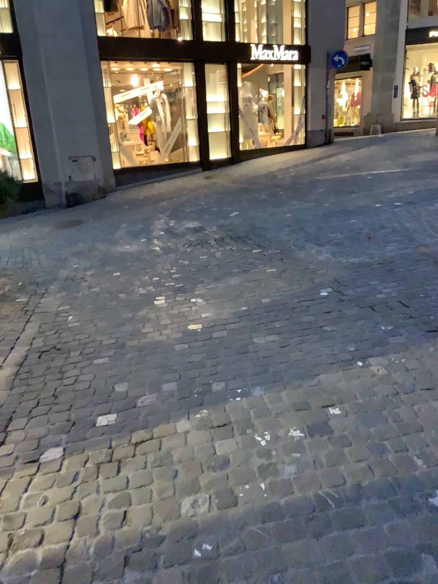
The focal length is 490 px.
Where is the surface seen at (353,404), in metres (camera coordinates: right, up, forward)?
(0.63, -0.55, 2.27)

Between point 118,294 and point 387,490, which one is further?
point 118,294

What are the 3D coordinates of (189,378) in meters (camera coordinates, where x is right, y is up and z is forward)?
(-0.16, -0.52, 2.73)

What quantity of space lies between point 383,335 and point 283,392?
0.86 m

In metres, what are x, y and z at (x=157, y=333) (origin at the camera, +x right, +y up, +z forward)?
(-0.43, -0.33, 3.43)

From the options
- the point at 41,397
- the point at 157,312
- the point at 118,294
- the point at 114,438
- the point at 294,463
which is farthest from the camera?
the point at 118,294

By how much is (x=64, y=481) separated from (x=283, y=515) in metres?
0.91

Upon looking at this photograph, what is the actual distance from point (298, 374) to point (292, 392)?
0.19 meters

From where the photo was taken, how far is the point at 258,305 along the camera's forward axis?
3.70 meters

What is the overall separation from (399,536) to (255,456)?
2.08 ft

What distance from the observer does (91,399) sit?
2.63m

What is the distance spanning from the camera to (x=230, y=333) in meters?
3.27

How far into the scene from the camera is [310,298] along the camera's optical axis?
146 inches

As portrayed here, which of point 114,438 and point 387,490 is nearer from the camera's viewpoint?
point 387,490

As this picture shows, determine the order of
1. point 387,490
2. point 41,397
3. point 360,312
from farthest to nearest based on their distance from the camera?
1. point 360,312
2. point 41,397
3. point 387,490

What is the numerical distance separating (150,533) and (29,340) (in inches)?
91.1

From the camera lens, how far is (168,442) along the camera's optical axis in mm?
2164

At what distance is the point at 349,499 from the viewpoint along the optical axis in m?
1.70

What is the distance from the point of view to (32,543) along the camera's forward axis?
1687mm

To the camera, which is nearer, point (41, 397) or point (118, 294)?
point (41, 397)

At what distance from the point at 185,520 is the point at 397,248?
3.65m

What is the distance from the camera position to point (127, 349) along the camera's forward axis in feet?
10.6

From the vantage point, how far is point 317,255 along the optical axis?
15.8 ft
